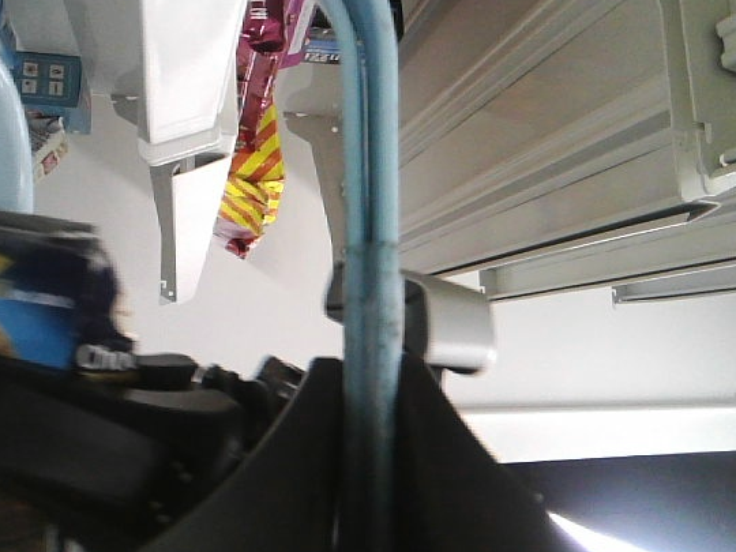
The spot at pixel x=688, y=131 has a depth from the camera of 38.0 centimetres.
Between the spot at pixel x=487, y=196 and the spot at pixel x=202, y=395, the greater distance from the camera belongs to the spot at pixel x=487, y=196.
The spot at pixel x=554, y=286 sits 109.9 centimetres from the camera.
From where the picture was taken, the spot at pixel x=74, y=21 is about 87.7 centimetres away.
The spot at pixel x=487, y=196 and the spot at pixel x=688, y=131 sit about 29.5 centimetres from each other.
The spot at pixel x=397, y=273 lies at roughly 11.0 centimetres from the camera.
The distance separating the spot at pixel x=397, y=273 and the spot at pixel x=554, y=286 is roughly 103.5 centimetres.
